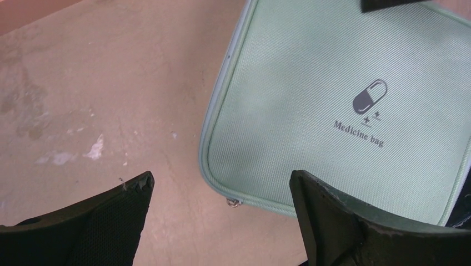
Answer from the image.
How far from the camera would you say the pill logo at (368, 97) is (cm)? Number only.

20.7

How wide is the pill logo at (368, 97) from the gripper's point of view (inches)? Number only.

0.6

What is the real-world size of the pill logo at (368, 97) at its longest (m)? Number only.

0.038

